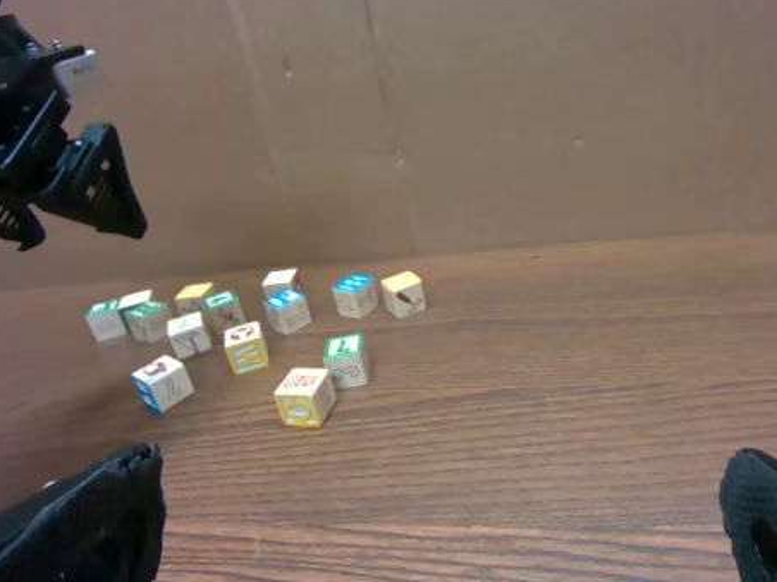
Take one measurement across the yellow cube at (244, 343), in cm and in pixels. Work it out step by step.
True size ~ 3.9 cm
Opposite edges: (240, 327), (252, 369)
Apparent size = sqrt((252 - 240)**2 + (369 - 327)**2) = 44 px
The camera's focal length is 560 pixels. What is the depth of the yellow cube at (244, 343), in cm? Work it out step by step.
Distance from the camera = focal length * true size / apparent size = 560 * 3.9 / 44 = 49.6 cm
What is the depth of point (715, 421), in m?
0.348
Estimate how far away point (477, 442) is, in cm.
36.3
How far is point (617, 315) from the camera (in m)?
0.476
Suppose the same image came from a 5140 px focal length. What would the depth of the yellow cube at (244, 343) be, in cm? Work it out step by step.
Distance from the camera = focal length * true size / apparent size = 5140 * 3.9 / 44 = 455.6 cm
